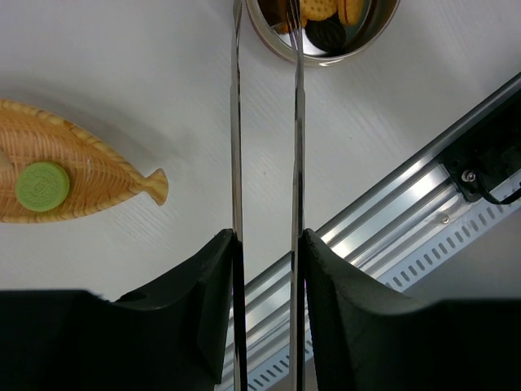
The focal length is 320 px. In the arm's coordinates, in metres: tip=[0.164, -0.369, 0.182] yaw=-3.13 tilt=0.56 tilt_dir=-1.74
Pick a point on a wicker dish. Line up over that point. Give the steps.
Wicker dish: pixel (123, 183)
Where the gripper would land: (248, 160)
Offset right in the picture ≈ -0.111 m
Offset up in the picture ≈ -0.009 m
Picture right, in the arm's axes = (cos(yaw), sin(yaw)) = (cos(-3.13), sin(-3.13)) = (-1.000, -0.012)
Picture up, in the arm's axes = (-sin(yaw), cos(yaw)) = (0.012, -1.000)
Move = offset right × picture right + offset up × picture up = -0.111 × (-1.000, -0.012) + (-0.009) × (0.012, -1.000) = (0.111, 0.010) m
Goal = tip + move = (0.164, -0.369) + (0.111, 0.010) = (0.275, -0.359) m
Distance to move = √(0.111² + 0.010²) = 0.111 m
Already lined up (within 0.02 m)? 0.111 ≥ 0.02, so no
